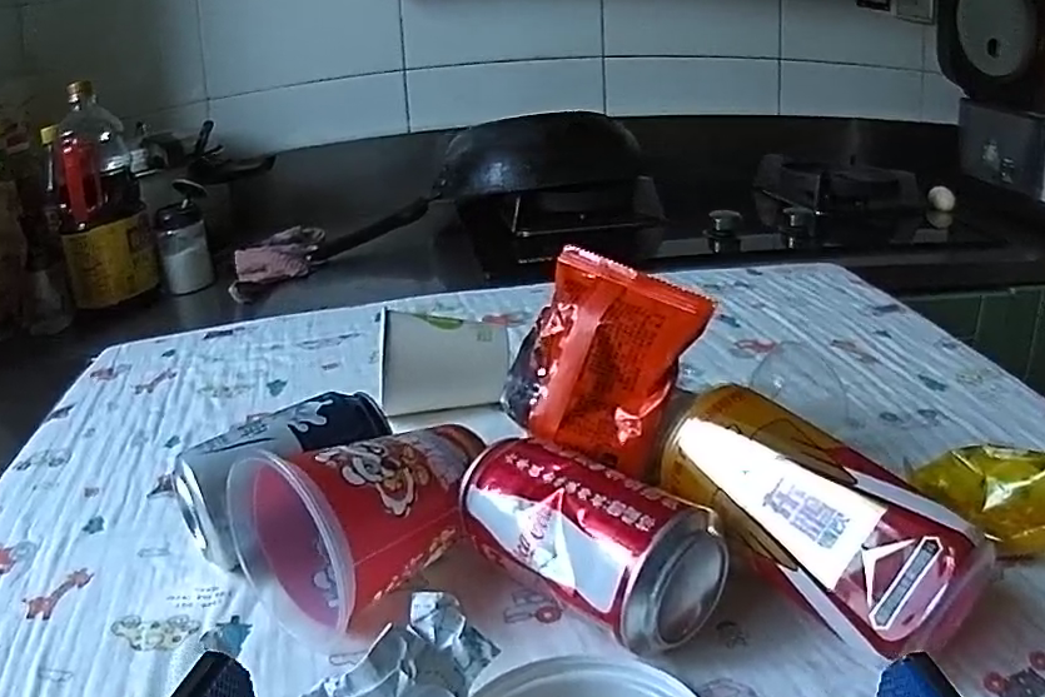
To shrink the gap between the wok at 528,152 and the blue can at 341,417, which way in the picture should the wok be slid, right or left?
Left
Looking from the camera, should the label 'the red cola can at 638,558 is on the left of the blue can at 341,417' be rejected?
Yes
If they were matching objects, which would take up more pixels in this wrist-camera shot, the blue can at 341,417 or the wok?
The blue can
